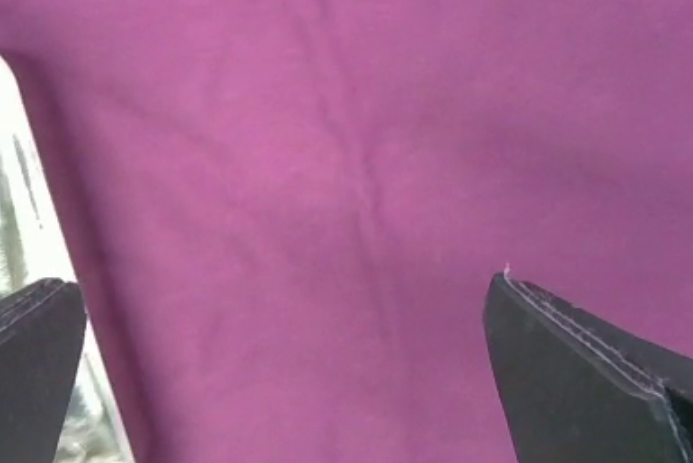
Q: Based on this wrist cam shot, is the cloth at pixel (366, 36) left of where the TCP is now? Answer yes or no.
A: No
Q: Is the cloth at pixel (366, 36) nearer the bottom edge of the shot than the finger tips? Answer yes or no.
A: No
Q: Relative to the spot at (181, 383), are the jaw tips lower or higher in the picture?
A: Higher
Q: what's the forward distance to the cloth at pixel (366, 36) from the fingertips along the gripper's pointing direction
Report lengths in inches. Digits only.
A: 7
